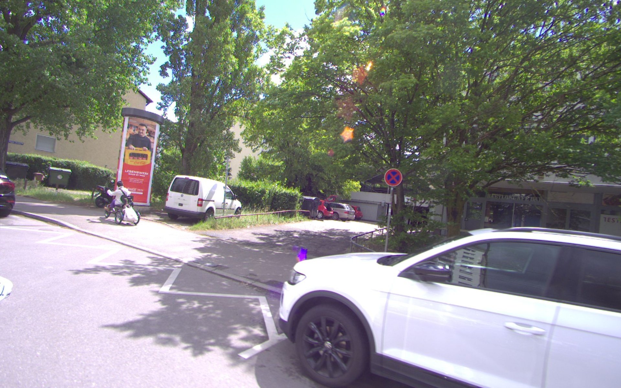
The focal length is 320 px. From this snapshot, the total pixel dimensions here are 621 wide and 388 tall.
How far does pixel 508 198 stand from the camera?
19090 millimetres

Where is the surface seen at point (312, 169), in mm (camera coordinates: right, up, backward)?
(65, 3153, -32030)

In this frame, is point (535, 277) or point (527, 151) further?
point (527, 151)

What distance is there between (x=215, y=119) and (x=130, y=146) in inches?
180

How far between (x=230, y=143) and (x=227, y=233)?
640 cm

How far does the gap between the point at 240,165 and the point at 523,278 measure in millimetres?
50199

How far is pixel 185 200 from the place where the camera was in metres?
12.5

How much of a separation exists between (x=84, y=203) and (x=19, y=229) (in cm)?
835

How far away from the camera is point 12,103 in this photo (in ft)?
63.3

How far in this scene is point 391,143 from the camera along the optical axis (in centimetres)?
994

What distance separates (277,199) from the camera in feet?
60.0

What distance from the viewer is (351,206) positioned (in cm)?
3347

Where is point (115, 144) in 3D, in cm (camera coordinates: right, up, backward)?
(-2013, 573, -3275)

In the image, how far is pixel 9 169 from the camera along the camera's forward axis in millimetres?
21536

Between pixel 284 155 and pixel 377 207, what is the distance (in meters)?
13.2

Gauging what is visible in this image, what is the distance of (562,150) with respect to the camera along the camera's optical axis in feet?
23.7

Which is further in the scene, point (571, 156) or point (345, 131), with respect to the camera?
point (571, 156)

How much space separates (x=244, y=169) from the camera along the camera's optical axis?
4693cm

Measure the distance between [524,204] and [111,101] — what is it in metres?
25.3

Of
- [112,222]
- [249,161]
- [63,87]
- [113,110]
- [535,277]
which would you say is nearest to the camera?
[535,277]

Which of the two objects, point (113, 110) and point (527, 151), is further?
point (113, 110)

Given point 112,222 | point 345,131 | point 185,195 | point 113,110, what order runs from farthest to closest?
point 113,110 → point 185,195 → point 112,222 → point 345,131

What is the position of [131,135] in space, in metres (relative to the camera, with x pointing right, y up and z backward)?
(-7.43, 2.64, -13.15)
